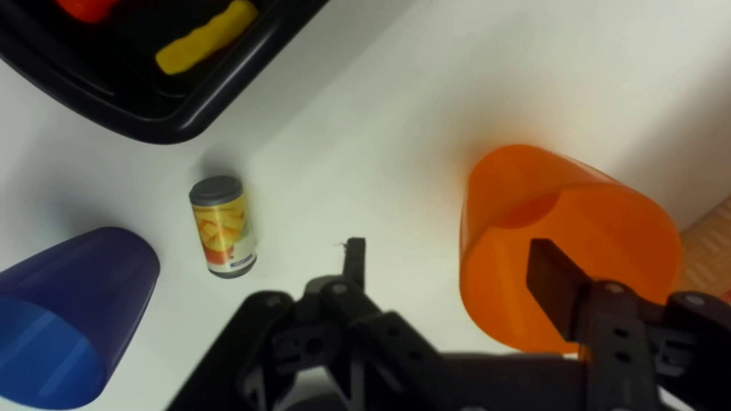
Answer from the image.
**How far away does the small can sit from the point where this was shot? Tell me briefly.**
About 22.0cm.

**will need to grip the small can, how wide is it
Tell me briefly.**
Close to 2.6cm.

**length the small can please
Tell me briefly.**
About 5.7cm, I think.

